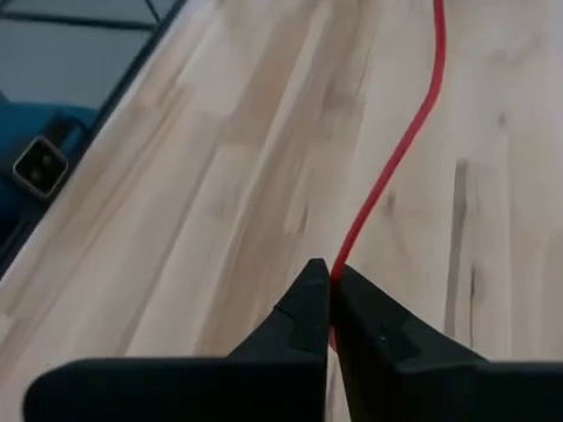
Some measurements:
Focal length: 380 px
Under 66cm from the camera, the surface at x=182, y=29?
Yes

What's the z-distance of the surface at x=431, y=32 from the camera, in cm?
42.3cm

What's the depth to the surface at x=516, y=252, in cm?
28.1cm

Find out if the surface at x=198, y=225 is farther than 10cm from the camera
Yes

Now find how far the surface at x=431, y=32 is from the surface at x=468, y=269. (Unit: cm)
28.7cm

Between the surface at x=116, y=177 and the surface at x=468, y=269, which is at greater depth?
The surface at x=116, y=177

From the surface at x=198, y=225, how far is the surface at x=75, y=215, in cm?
12.2cm

